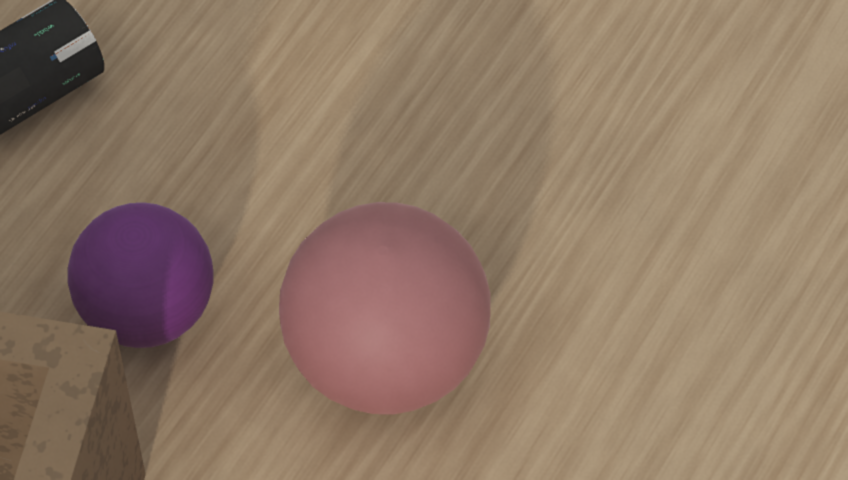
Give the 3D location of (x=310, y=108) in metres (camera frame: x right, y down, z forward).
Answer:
(-0.034, -0.039, 0.751)

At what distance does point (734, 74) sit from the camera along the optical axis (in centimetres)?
75.7

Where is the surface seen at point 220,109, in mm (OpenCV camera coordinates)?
(-60, -39, 751)

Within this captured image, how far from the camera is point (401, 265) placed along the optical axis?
2.146 ft

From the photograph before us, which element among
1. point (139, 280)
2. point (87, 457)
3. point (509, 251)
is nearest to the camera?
point (87, 457)

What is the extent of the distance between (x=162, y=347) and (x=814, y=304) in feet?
0.60

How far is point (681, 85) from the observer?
75.5cm

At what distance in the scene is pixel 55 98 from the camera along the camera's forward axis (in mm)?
742

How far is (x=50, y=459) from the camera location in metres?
0.60

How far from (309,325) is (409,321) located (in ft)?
0.09

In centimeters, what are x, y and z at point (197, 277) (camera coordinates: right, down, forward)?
(-6.1, 1.0, 68.5)

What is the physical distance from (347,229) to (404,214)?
1.6 cm

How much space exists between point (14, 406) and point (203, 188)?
120 mm

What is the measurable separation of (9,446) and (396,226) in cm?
11.5

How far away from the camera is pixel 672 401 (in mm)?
696

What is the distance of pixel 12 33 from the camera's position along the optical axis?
735mm

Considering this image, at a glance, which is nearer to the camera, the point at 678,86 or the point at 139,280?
the point at 139,280

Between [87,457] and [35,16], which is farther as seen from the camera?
[35,16]

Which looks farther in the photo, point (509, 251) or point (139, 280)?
point (509, 251)

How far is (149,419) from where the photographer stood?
0.69 meters

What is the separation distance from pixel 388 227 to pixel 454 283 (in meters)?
0.02

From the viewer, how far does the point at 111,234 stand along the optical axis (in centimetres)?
68.0

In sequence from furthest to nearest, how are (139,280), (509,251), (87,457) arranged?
(509,251) → (139,280) → (87,457)
